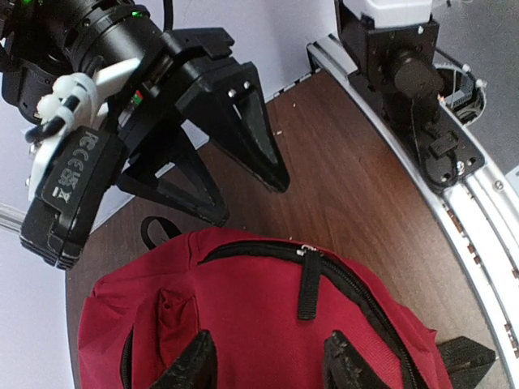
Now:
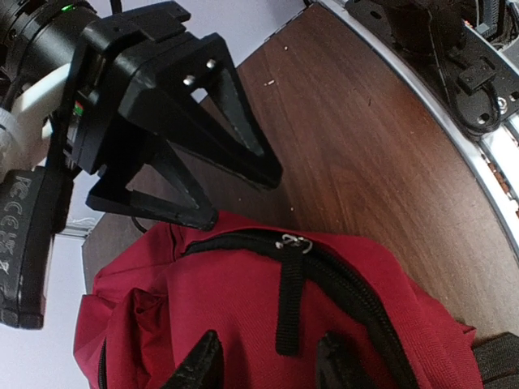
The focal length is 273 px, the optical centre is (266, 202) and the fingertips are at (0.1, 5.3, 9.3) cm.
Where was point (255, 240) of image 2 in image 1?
[277, 249]
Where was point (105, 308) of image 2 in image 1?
[110, 310]
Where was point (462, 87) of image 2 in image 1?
[432, 153]
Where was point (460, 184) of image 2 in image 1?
[424, 225]
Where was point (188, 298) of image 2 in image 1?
[213, 296]
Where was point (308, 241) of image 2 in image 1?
[321, 251]
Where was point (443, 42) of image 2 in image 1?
[421, 119]
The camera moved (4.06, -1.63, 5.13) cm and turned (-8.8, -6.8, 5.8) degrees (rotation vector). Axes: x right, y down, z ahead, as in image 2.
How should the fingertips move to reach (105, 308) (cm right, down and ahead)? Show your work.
In image 1: (110, 310)
Lens distortion: too large to triangulate
Depth by eye ~ 24.3 cm
Right of the camera ~ -17.2 cm
Down from the camera ~ 11.3 cm
Offset = (right, down, depth) - fingertips = (-17.2, 11.3, 24.3) - (0.1, 5.3, 9.3) = (-17.3, 6.0, 15.0) cm
If I closed now, would that point be between the fingertips? no
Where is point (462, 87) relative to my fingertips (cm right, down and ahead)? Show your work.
In image 1: (432, 153)
Lens distortion: too large to triangulate
Depth by eye ~ 16.1 cm
Right of the camera ~ 15.2 cm
Down from the camera ~ -8.9 cm
Offset = (right, down, depth) - fingertips = (15.2, -8.9, 16.1) - (0.1, 5.3, 9.3) = (15.1, -14.2, 6.8) cm
If I closed now, would that point be between the fingertips? no
